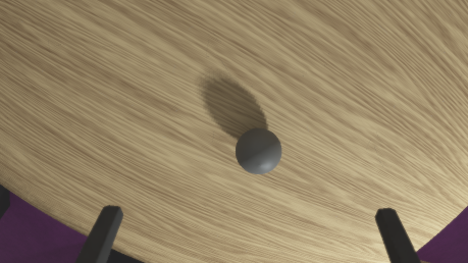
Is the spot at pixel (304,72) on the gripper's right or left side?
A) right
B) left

A

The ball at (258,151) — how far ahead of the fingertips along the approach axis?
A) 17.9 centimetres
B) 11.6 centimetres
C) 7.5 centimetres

B

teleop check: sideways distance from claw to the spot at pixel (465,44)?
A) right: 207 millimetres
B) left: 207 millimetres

A

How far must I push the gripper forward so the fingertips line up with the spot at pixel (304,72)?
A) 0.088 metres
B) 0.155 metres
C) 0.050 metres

B

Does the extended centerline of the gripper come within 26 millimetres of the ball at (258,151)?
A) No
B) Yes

A

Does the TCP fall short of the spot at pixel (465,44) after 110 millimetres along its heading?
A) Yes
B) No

A

